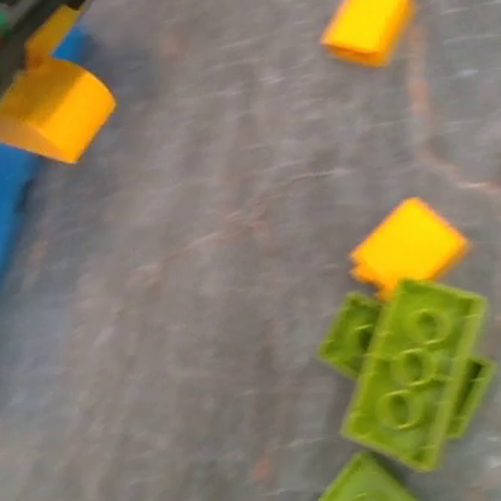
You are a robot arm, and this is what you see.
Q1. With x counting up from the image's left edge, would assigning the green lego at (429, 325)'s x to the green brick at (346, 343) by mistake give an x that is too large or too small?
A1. Too large

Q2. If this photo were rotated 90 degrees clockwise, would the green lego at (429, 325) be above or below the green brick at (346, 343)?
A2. Below

